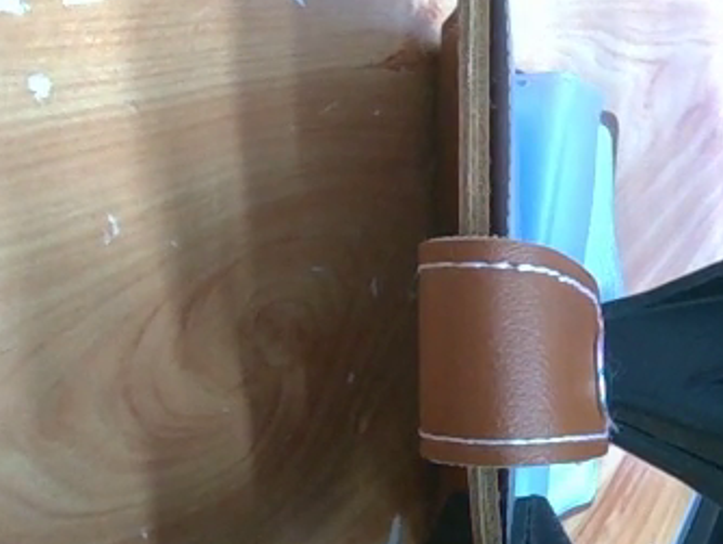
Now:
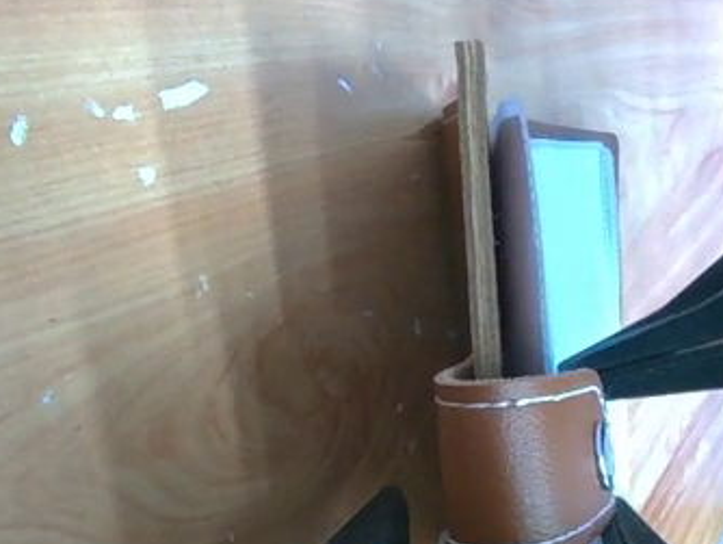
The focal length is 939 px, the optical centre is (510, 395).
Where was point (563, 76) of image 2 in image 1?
[544, 12]
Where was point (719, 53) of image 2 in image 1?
[704, 3]
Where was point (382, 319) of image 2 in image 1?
[334, 276]
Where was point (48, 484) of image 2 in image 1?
out of view
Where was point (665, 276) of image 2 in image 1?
[643, 237]
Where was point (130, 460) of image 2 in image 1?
[13, 443]
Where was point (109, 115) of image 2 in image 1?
out of view
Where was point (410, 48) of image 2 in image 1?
out of view
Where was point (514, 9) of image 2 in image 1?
out of view
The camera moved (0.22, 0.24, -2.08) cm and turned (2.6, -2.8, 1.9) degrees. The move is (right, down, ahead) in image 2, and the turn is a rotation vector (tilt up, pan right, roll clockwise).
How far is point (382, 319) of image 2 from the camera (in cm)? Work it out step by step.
Same point in image 1: (334, 276)
Lens distortion: small
Corrected for the turn = (334, 276) rotated by (-2.6, 2.8, -1.9) degrees = (379, 325)
Parallax in y = 325 − 319 = 6 px, too small to triangulate
Depth ≈ 16.6 cm
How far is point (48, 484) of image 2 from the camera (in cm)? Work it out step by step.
Same point in image 1: out of view, so can't triangulate
Depth ≈ 10.4 cm
